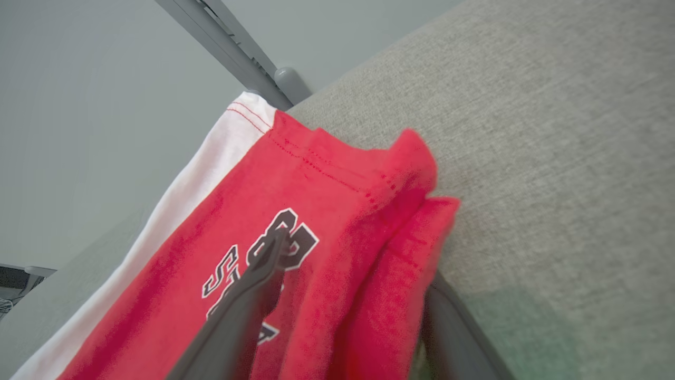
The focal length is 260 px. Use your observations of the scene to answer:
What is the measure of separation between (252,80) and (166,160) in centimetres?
28.4

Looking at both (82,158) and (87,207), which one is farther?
(87,207)

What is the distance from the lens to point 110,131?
48.1cm

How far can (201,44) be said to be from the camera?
0.392m

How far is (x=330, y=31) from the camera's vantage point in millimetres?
415

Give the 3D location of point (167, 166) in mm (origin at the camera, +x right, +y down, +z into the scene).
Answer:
(-387, -100, 588)

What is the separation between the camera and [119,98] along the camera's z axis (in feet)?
1.424

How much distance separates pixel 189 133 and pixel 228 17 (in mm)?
245

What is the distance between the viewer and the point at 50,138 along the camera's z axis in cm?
46.2

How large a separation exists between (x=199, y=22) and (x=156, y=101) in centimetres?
16.6

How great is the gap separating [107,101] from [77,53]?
0.276 ft

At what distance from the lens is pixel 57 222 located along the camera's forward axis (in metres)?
0.664

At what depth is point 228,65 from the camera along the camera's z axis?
0.429m

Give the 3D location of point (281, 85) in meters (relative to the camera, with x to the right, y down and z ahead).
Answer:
(-0.101, -0.226, 0.469)

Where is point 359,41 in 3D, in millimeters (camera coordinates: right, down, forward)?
(38, -286, 437)

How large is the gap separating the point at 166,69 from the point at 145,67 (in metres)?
0.030

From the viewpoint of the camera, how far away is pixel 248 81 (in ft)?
1.494

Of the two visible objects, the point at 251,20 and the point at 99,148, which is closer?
the point at 251,20

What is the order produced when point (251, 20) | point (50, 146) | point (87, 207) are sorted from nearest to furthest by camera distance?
1. point (251, 20)
2. point (50, 146)
3. point (87, 207)

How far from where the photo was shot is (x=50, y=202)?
597mm

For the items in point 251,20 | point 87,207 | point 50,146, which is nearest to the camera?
point 251,20

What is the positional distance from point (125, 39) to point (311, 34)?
0.894 ft

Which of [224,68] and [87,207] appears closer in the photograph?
[224,68]
